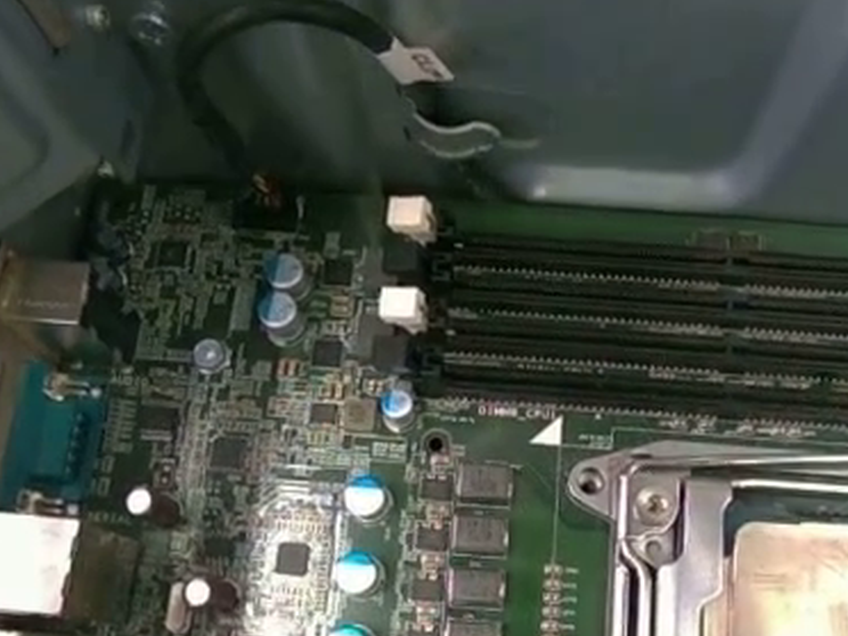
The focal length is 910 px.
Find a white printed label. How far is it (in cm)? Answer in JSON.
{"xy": [413, 64], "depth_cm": 16.4}
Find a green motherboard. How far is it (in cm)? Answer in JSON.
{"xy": [258, 441], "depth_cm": 18.8}
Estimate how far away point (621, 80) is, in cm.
16.7
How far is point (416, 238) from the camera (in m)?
0.187
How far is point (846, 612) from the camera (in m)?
0.171
